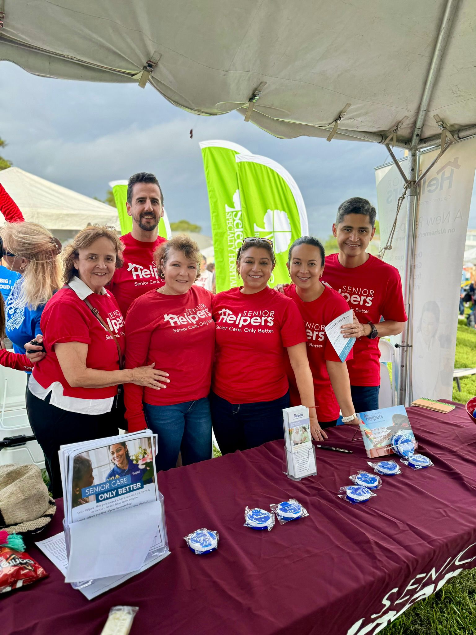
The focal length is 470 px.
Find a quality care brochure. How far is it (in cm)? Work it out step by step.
Position in the image: (298, 442)
Edges: (294, 406), (302, 477)
Apparent span = √((302 − 294)² + (477 − 406)²) = 71 px
Actual span ≈ 20.6 cm
Distance from the camera = focal length × actual span ÷ apparent span = 470 × 20.6 ÷ 71 = 136.4 cm
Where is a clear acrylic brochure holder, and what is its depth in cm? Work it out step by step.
Position in the image: (153, 551)
Edges: (68, 559), (165, 528)
Apparent span = √((165 − 68)² + (559 − 528)²) = 102 px
Actual span ≈ 23.0 cm
Distance from the camera = focal length × actual span ÷ apparent span = 470 × 23.0 ÷ 102 = 106.0 cm
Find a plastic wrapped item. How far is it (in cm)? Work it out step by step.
Position in the image: (355, 494)
Edges: (337, 493), (376, 495)
Apparent span = √((376 − 337)² + (495 − 493)²) = 39 px
Actual span ≈ 10.4 cm
Distance from the camera = focal length × actual span ÷ apparent span = 470 × 10.4 ÷ 39 = 125.3 cm
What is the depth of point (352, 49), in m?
1.850
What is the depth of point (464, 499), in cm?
127.4
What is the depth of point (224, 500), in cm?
125.9
